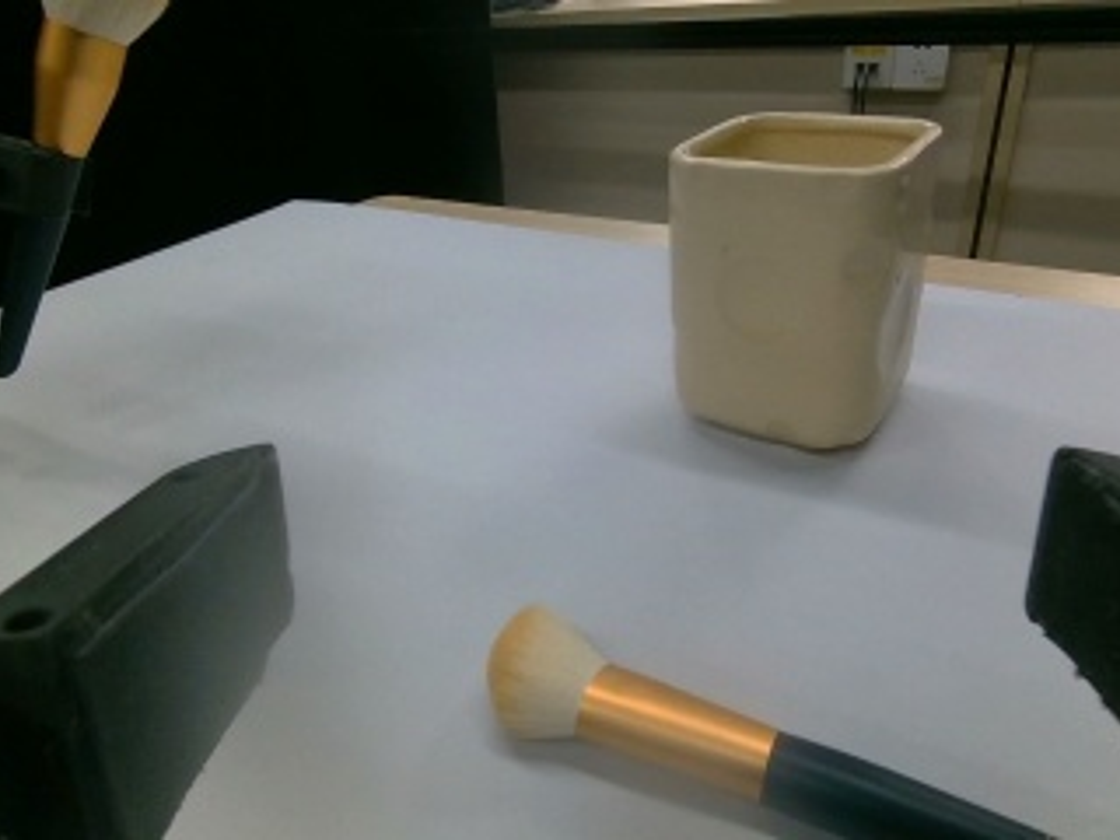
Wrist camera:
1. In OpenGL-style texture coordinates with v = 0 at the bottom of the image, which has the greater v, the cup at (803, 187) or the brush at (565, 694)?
the cup
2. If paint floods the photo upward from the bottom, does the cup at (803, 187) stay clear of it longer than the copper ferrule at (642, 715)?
yes
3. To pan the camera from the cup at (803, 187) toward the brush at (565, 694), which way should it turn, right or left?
left
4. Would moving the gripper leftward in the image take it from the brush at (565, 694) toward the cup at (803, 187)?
no
